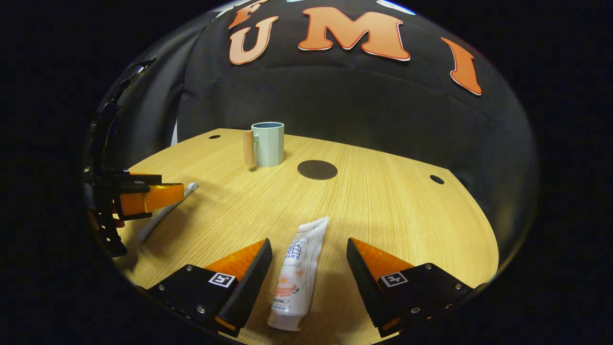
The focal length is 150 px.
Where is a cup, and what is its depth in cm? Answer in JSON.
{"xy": [262, 139], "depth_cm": 29.9}
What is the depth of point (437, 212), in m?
0.22
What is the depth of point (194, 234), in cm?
15.7
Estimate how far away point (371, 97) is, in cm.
37.9
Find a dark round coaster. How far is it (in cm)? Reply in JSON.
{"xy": [313, 169], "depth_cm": 33.8}
